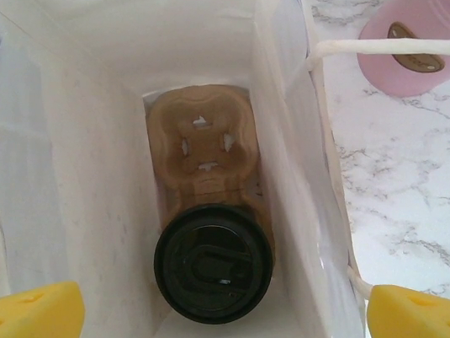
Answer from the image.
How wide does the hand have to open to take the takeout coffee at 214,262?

The takeout coffee at 214,262: about 8.6 cm.

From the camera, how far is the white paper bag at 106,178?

The camera is 21.8 cm from the white paper bag at 106,178.

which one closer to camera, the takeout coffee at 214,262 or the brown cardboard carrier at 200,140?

The takeout coffee is closer.

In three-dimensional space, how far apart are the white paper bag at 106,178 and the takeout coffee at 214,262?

It's about 9.4 cm.

